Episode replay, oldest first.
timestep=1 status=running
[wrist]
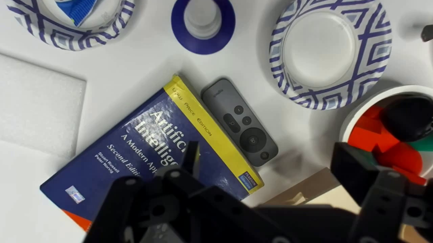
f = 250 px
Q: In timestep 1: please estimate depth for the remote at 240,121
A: approx. 0.351 m
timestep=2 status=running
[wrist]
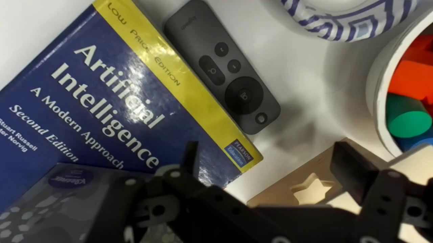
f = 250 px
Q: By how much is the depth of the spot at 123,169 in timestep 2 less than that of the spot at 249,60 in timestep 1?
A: 0.114 m
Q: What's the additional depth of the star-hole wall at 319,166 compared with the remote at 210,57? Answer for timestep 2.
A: approx. 0.037 m
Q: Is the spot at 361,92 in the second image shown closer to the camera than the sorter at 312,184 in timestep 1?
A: yes
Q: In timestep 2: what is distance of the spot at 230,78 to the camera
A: approx. 0.240 m
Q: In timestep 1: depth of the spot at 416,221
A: approx. 0.113 m
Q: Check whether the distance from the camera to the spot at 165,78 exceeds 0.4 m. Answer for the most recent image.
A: no
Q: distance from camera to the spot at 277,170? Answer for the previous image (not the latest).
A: approx. 0.384 m
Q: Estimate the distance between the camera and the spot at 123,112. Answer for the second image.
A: approx. 0.204 m
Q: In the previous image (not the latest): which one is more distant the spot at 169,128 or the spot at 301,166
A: the spot at 301,166
